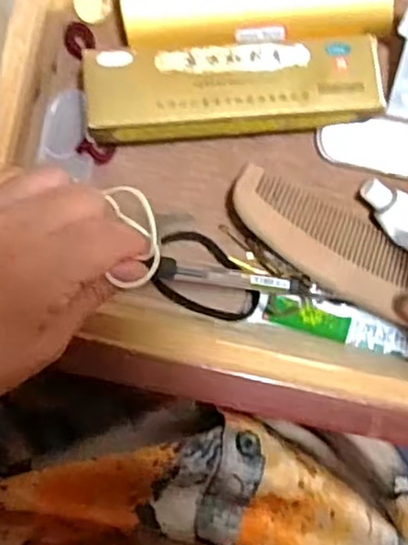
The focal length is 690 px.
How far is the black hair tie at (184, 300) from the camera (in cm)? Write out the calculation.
Endpoints: (161, 255), (258, 304)
Real size ≈ 6.2 cm
Size in pixels = √((258 − 161)² + (304 − 255)²) = 109 px
Depth = focal length × real size / size in pixels = 690 × 6.2 / 109 = 39.2 cm
